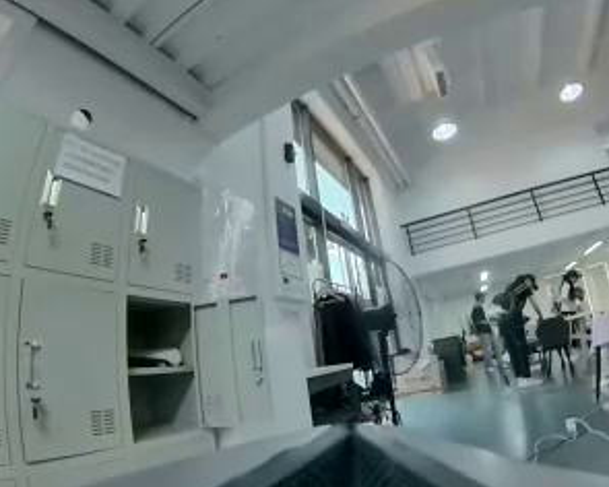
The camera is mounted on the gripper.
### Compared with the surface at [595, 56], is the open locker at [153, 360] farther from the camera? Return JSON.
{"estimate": false}

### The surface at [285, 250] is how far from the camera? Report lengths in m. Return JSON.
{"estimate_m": 2.51}

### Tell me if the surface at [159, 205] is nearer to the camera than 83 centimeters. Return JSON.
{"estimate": false}

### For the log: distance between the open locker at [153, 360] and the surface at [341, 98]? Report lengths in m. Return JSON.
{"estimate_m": 4.87}

